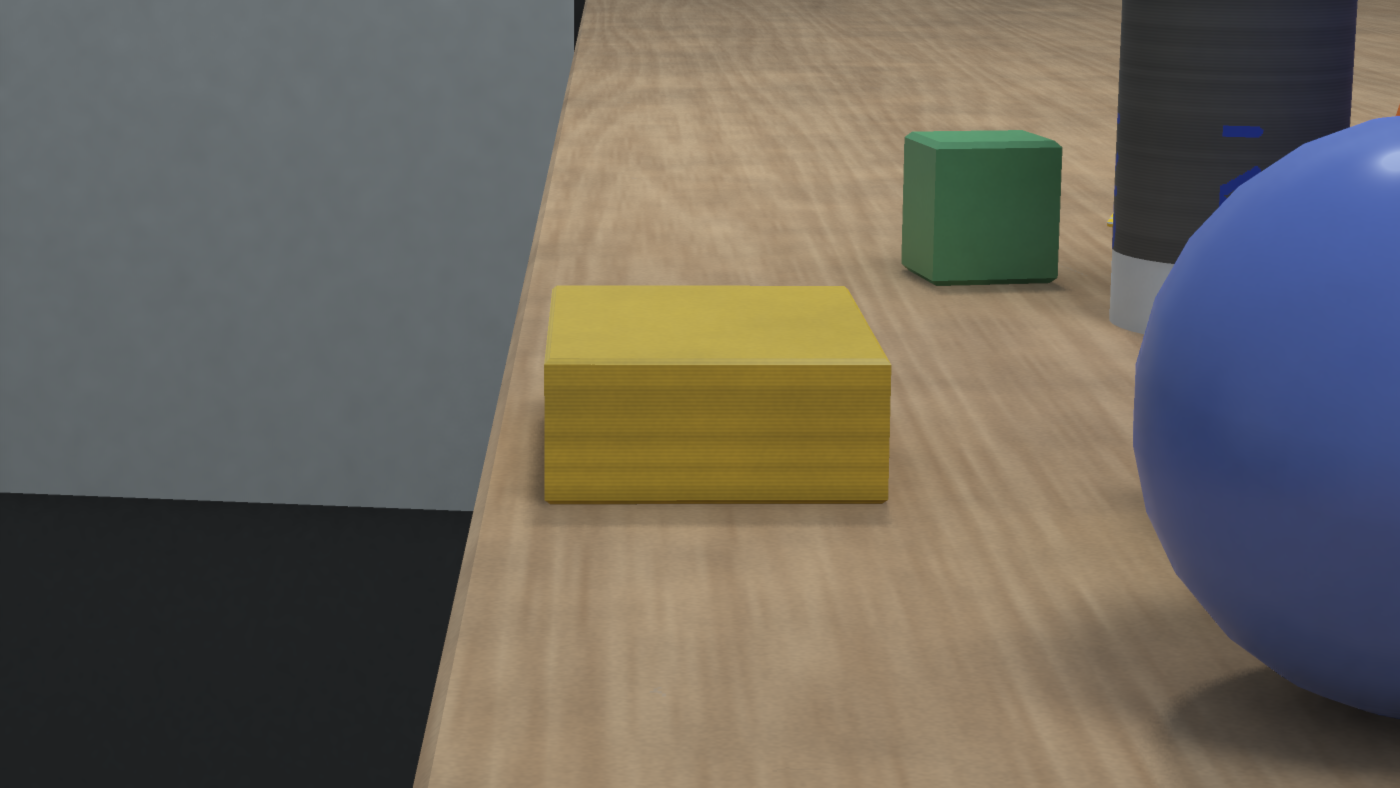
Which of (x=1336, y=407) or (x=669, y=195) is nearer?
(x=1336, y=407)

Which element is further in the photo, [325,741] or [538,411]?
[325,741]

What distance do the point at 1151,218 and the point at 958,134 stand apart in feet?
0.265

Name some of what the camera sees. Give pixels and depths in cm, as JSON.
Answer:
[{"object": "box", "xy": [714, 397], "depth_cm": 37.2}]

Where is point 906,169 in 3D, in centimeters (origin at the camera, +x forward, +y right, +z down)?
(58.5, 4.7, -5.1)

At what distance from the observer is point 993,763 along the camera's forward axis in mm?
270

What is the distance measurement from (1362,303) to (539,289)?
0.322 m

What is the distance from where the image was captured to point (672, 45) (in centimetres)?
128.3

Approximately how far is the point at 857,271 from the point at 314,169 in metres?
2.948

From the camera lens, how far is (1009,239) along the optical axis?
569 mm

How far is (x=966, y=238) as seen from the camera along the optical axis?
567 mm

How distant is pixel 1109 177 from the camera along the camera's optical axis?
76.7 cm

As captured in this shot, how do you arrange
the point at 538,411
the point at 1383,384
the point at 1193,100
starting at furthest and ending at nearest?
the point at 1193,100 → the point at 538,411 → the point at 1383,384

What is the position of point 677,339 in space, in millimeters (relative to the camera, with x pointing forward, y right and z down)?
(386, -3, -8)

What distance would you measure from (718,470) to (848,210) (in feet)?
1.062

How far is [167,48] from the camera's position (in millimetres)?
3462

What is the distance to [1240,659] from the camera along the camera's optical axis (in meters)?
0.306

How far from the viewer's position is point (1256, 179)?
279mm
